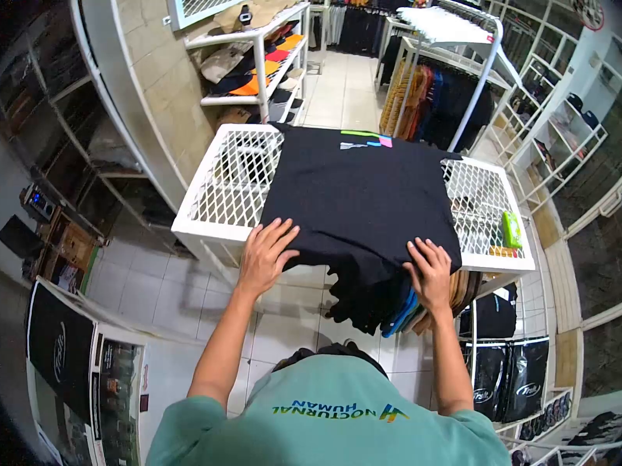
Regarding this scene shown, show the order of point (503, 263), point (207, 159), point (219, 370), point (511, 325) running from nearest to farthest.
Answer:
point (219, 370), point (503, 263), point (207, 159), point (511, 325)

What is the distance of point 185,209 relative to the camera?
1.736 ft

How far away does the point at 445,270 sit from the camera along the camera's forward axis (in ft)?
1.461

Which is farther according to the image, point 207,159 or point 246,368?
point 246,368

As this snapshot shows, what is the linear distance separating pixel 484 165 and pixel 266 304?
4.477 ft

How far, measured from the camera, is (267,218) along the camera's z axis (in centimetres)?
51.9

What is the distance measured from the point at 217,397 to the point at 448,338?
45.6 cm

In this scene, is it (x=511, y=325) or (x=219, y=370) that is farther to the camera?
(x=511, y=325)

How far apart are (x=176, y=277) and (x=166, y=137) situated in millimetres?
1122

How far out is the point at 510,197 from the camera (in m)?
0.579

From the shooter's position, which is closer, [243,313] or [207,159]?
[243,313]

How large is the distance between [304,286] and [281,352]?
0.445 metres

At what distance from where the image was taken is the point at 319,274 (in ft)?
5.009

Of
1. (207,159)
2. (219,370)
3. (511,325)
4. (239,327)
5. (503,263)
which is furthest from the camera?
(511,325)

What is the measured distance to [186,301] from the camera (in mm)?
1449

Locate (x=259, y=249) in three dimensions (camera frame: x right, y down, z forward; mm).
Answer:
(-102, 32, 471)

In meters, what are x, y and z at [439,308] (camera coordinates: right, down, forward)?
(0.264, 0.157, 0.428)

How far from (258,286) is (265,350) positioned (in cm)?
105.2

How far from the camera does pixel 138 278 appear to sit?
54.35 inches

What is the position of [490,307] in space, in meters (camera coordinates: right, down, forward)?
(0.857, 0.367, 0.874)

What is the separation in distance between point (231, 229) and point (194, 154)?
0.498 metres

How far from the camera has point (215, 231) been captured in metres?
0.505

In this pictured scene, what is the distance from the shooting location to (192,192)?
21.83 inches
